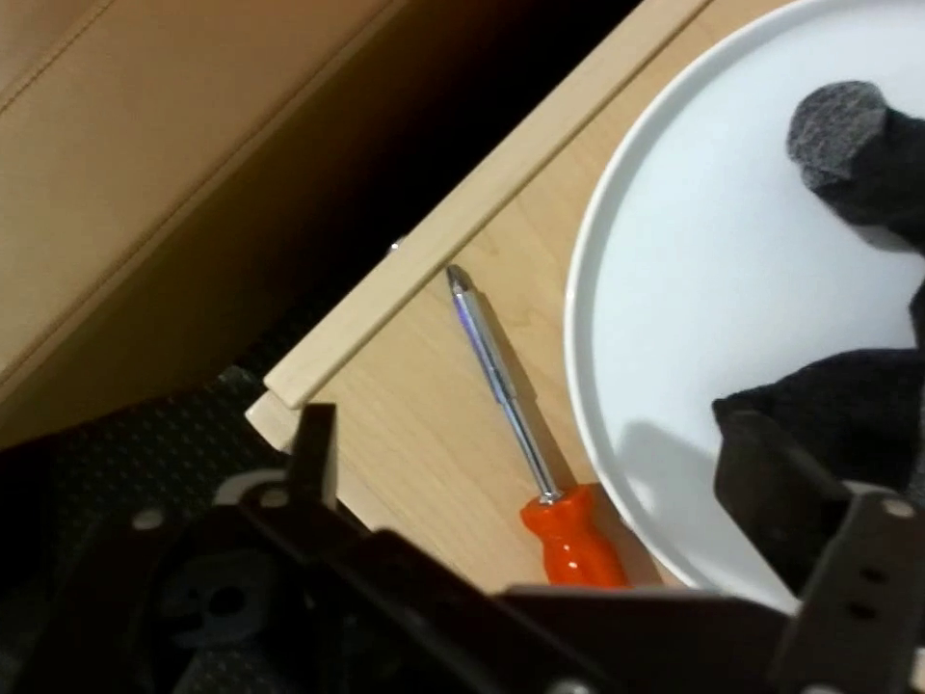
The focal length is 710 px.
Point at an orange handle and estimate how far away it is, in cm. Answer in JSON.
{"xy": [578, 552], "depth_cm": 27.5}
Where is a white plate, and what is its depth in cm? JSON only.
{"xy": [727, 285], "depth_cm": 29.4}
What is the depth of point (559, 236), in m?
0.30
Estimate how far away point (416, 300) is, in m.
0.30
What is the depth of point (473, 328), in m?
0.29
